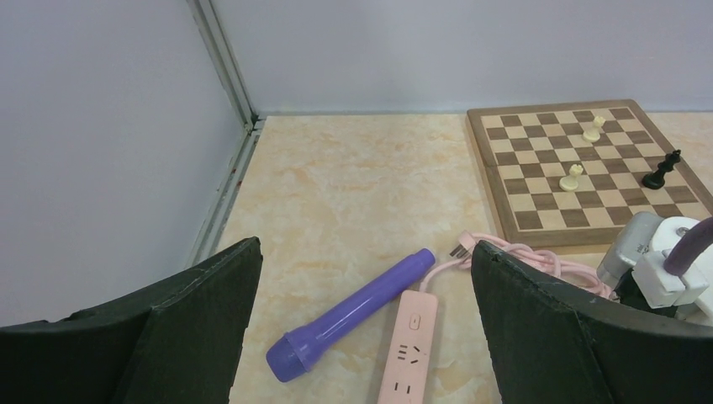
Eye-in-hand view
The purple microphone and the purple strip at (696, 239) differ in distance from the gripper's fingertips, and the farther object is the purple microphone.
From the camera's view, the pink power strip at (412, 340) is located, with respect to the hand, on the right.
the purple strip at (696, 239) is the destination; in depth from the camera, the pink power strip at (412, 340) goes closer
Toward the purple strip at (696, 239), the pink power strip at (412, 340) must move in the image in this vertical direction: up.
